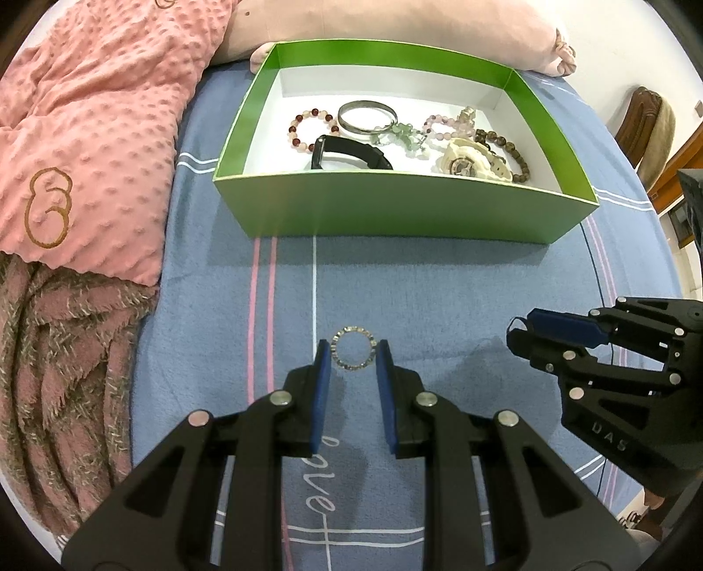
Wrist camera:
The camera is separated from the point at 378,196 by 15cm.
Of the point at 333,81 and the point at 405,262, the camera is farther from the point at 333,81.
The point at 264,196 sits 15cm from the camera.
